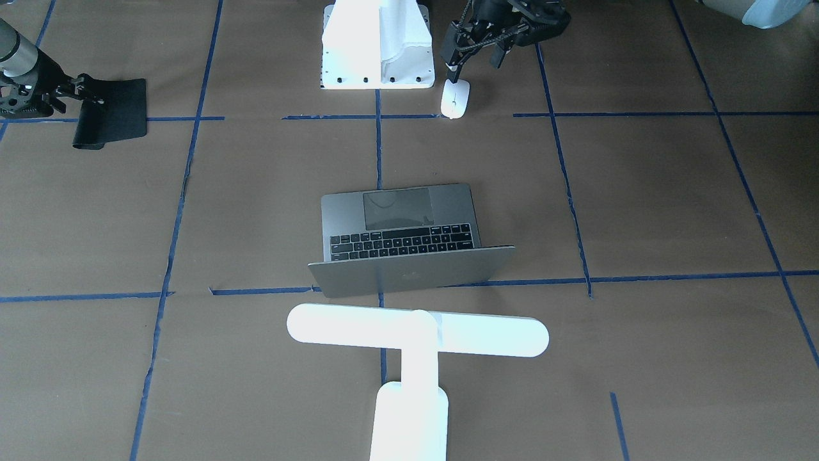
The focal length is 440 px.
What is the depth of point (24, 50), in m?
0.756
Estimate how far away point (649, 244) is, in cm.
89.5
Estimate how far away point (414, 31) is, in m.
1.040
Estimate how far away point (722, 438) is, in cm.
75.2
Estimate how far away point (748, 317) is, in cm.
84.4
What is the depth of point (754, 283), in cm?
87.8
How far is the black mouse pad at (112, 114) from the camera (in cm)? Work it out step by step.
Real size ≈ 14.2 cm
Edges: (78, 115), (146, 113)
Size in pixels = √((146 − 78)² + (115 − 113)²) = 68 px
Depth = focal length × real size ÷ size in pixels = 440 × 14.2 ÷ 68 = 91.9 cm
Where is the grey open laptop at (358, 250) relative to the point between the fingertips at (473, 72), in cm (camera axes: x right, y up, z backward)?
-20.4, -29.8, -12.2
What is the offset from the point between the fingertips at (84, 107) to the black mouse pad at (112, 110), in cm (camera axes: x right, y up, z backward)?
4.5, -0.1, -2.1
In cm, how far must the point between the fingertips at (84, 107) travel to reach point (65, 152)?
10.6
